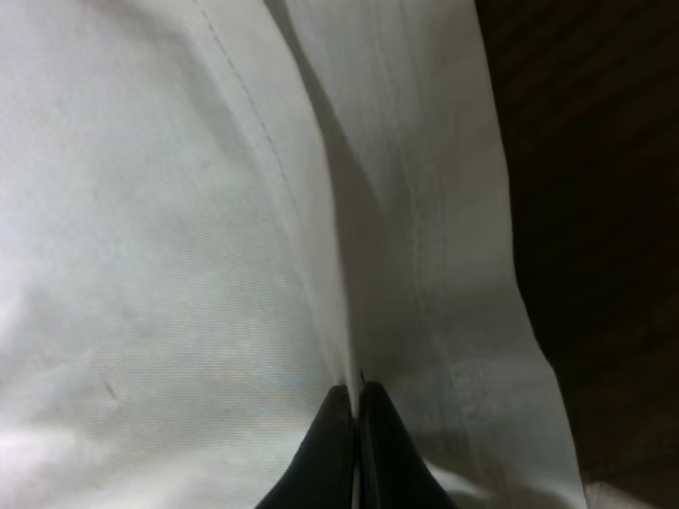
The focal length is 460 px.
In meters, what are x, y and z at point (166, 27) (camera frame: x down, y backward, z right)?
(-0.052, -0.106, -0.040)

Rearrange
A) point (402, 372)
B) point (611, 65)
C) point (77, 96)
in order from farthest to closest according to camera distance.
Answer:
point (77, 96) > point (402, 372) > point (611, 65)

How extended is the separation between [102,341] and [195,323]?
0.038 metres

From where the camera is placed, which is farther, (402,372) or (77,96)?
(77,96)

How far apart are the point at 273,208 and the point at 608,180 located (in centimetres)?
6.7

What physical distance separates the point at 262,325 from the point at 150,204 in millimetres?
43

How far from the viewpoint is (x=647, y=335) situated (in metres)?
0.073

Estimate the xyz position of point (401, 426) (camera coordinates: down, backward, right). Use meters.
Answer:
(0.028, -0.074, 0.010)

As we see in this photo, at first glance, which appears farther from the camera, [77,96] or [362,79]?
[77,96]

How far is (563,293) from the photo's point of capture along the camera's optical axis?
3.08 inches

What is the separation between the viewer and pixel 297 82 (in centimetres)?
9.4

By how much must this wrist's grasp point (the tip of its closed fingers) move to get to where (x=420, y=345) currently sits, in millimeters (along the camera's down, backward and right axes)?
(-16, 1, 14)

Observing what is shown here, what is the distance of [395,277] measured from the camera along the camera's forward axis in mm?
92

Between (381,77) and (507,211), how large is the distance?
0.034 m

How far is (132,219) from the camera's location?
4.88 inches

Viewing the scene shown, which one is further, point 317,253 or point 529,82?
point 317,253

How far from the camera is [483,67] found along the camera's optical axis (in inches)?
3.07

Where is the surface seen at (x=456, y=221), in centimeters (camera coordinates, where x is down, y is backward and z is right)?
(-0.6, -8.5, 2.2)

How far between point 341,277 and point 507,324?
3.5cm

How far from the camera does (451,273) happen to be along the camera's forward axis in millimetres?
87

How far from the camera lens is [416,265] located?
0.295ft

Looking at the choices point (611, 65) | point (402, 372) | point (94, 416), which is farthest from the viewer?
point (94, 416)

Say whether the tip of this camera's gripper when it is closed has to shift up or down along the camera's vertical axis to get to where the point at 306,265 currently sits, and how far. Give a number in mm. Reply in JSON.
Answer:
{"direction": "up", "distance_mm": 32}

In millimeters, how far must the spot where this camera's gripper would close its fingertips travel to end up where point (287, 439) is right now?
29

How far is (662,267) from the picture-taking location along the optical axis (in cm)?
7.1

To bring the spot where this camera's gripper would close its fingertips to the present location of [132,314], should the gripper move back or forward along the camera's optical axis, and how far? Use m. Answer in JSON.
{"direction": "forward", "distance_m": 0.037}
